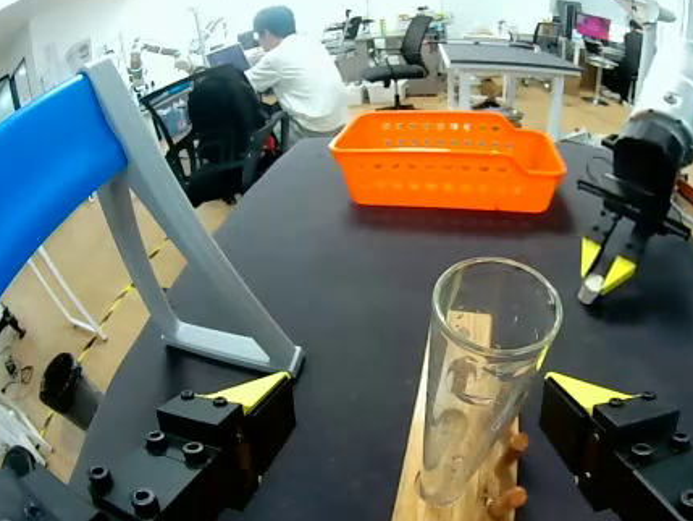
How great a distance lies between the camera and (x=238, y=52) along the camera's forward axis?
1.87m

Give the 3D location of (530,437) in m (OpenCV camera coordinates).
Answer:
(0.127, 0.132, 0.200)

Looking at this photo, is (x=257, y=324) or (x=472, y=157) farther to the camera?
(x=472, y=157)

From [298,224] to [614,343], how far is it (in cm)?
40.0

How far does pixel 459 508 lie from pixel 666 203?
324 millimetres

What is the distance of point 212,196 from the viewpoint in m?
1.33

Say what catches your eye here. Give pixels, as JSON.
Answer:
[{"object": "clear test tube", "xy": [478, 363]}]

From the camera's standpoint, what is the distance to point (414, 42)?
2.39m

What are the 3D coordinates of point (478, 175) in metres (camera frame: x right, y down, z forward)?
(0.152, -0.100, 0.369)

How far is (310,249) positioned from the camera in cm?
41.3

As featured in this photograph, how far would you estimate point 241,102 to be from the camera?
115.1 cm

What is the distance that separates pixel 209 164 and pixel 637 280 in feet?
4.69

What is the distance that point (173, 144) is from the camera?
1.29 metres

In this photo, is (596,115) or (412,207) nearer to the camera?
(412,207)

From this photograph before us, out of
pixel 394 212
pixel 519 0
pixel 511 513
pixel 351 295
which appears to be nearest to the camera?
pixel 511 513

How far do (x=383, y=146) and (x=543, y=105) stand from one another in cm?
346.2

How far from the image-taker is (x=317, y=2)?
4.18 m

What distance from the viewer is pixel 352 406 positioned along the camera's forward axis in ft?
0.84
